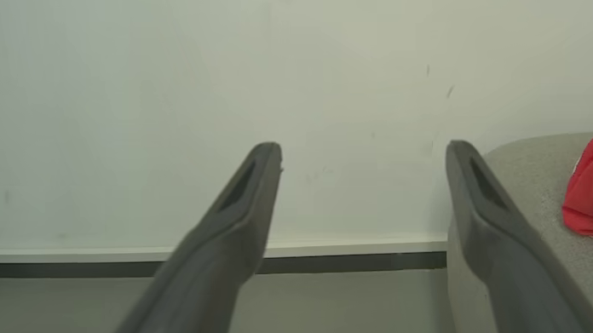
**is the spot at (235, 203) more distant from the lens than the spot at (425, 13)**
No

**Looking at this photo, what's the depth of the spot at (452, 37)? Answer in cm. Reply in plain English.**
The depth is 55.2 centimetres.

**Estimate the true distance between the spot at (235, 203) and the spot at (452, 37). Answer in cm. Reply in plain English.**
54.7 centimetres

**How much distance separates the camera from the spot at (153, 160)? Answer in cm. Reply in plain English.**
The spot at (153, 160) sits about 73.8 centimetres away.

